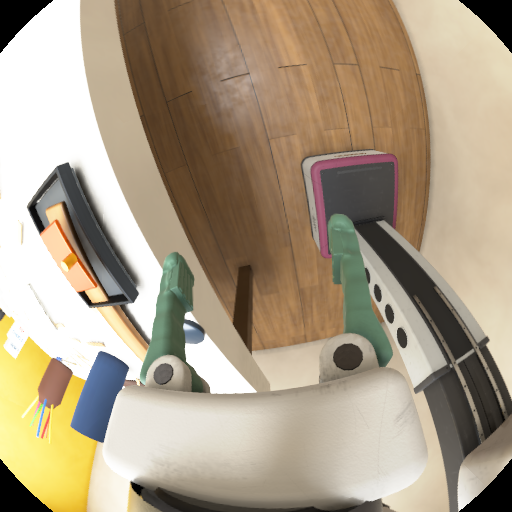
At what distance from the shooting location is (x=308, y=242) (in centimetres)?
105.5

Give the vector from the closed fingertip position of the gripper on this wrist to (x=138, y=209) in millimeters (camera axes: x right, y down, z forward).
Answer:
(-136, -50, 61)

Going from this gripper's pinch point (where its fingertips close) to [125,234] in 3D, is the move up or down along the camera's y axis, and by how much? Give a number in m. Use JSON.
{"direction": "up", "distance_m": 0.021}

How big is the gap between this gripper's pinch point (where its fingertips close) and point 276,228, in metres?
0.891

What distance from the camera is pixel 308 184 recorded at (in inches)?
29.08

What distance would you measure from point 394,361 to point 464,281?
91.0 cm

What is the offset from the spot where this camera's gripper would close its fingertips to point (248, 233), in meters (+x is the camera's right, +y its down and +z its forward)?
(-0.039, -0.114, 0.891)

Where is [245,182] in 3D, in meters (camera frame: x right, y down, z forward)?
(-0.049, -0.343, 0.876)

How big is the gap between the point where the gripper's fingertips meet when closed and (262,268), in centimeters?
102.3

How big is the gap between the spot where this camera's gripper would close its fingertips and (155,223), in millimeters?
163

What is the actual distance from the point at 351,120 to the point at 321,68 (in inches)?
11.21

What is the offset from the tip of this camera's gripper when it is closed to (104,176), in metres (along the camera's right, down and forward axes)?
(-0.164, -0.082, 0.021)

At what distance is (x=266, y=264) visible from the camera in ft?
3.735

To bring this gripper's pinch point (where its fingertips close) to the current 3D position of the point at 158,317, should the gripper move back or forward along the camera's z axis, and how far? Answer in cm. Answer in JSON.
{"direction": "back", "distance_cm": 4.7}

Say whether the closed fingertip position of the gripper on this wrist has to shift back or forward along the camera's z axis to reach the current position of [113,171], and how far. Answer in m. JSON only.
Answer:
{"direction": "forward", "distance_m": 0.021}

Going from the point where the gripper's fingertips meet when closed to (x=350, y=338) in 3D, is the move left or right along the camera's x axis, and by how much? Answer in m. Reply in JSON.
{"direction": "right", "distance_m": 0.030}

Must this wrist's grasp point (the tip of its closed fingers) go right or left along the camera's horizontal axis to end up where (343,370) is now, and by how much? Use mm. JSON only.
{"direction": "right", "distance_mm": 26}

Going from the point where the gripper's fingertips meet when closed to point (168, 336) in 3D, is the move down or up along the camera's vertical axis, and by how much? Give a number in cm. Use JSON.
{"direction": "down", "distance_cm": 4.1}

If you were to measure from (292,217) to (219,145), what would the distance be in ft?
1.642

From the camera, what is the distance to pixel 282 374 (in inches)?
56.58
